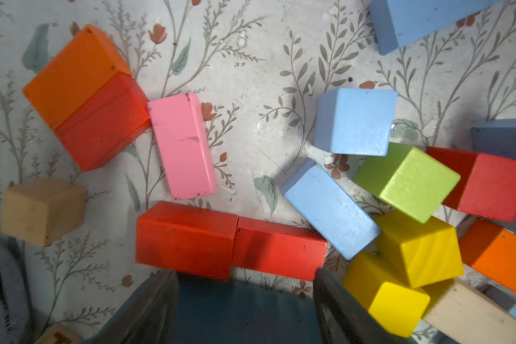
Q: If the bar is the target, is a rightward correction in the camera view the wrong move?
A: no
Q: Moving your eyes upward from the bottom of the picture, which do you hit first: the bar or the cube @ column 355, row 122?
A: the bar
